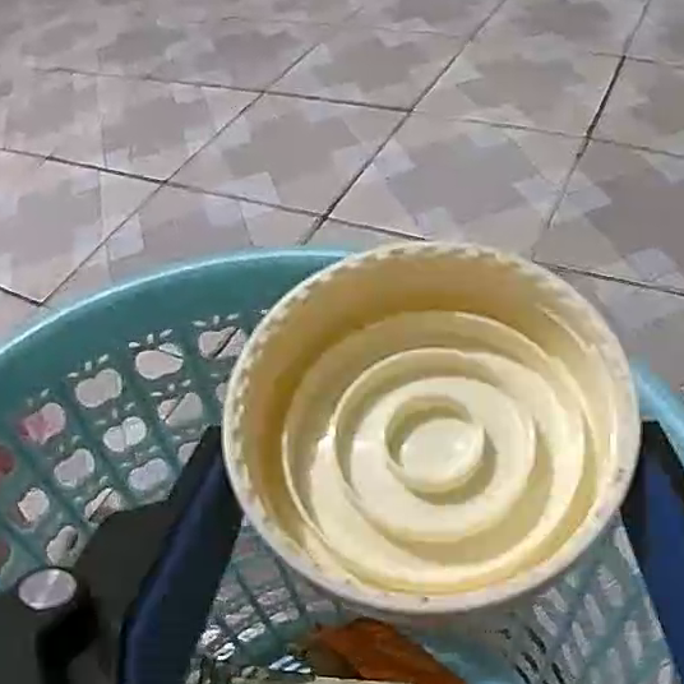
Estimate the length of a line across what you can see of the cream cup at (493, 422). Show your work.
Real span ≈ 6.0 cm
Opposite edges: (227, 448), (638, 409)
Span in the image = √((638 - 227)² + (448 - 409)²) = 413 px
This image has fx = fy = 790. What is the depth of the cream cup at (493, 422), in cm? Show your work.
Distance = focal length · real span / span in the image = 790 · 6.0 / 413 = 11.5 cm
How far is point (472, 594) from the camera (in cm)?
9.7
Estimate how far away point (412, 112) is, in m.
1.340
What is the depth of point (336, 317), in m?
0.127
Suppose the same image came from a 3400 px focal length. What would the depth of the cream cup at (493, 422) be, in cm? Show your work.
Distance = focal length · real span / span in the image = 3400 · 6.0 / 413 = 49.4 cm
